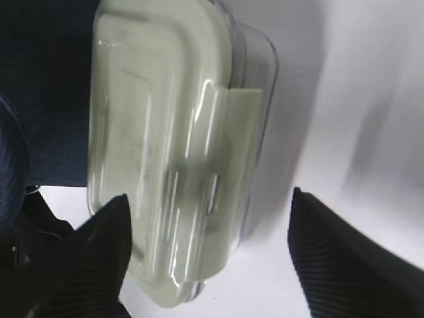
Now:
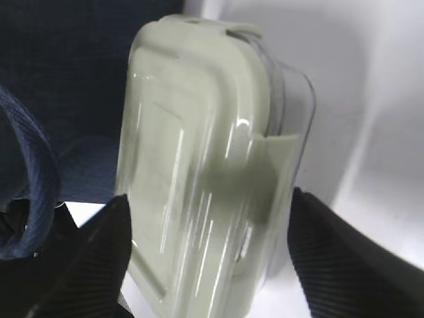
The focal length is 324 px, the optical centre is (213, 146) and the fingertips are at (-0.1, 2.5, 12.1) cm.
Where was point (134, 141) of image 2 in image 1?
[103, 112]
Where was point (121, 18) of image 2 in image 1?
out of view
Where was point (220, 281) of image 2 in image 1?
[195, 237]
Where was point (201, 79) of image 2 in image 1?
[165, 38]
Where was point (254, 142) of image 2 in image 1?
[218, 94]
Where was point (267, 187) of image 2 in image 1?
[234, 140]
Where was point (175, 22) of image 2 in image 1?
out of view
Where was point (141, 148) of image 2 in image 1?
[111, 117]
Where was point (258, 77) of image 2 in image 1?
[219, 31]
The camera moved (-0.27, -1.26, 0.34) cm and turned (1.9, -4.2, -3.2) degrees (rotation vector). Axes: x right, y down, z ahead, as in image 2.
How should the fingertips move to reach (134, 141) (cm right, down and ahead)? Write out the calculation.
Same point in image 1: (103, 112)
Lens distortion: small
Corrected for the turn = (103, 112) rotated by (-1.9, 4.2, 3.2) degrees = (131, 118)
Shift in y = 118 − 141 = -23 px
Pixels from centre = 118 − 146 = -28 px
Depth = (focal length × move down − pixels from centre × move ahead) ÷ shift = (324 × (-1.26) − (-28) × 0.34) ÷ (-23) = (-408.24 − (-9.52)) ÷ (-23) = -398.72 ÷ (-23) = 17.3 cm
Right of the camera = (x − centre x) × depth ÷ focal length = (134 − 213) × 17.3 ÷ 324 = -4.2 cm
Down from the camera = (y − centre y) × depth ÷ focal length = (141 − 146) × 17.3 ÷ 324 = -0.3 cm
From the fingertips = (right, down, depth) − fingertips = (-4.2, -0.3, 17.3) − (-0.1, 2.5, 12.1) = (-4.1, -2.8, 5.2) cm
Would closing now pinch that exact spot? no
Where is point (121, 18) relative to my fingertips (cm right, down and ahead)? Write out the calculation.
Same point in image 1: out of view, so can't triangulate
Estimated depth ≈ 20.3 cm
Right of the camera = (x − centre x) × depth ÷ focal length = (121 − 213) × 20.3 ÷ 324 = -5.8 cm
Down from the camera = (y − centre y) × depth ÷ focal length = (18 − 146) × 20.3 ÷ 324 = -8.0 cm
From the fingertips = (right, down, depth) − fingertips = (-5.8, -8.0, 20.3) − (-0.1, 2.5, 12.1) = (-5.7, -10.5, 8.2) cm
Would closing now pinch that exact spot? no
